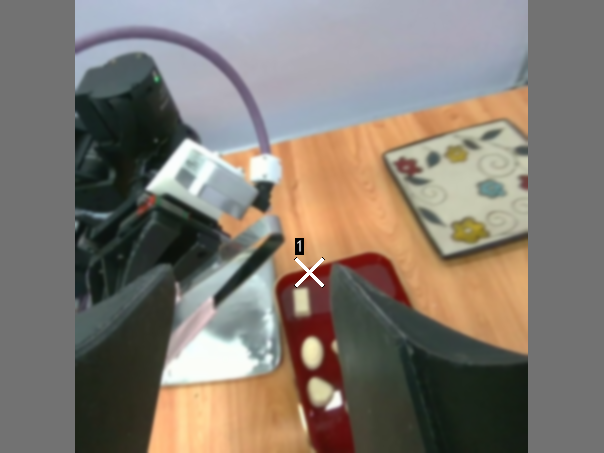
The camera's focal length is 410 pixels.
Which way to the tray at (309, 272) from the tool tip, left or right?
right
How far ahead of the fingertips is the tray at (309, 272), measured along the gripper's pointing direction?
~228 millimeters
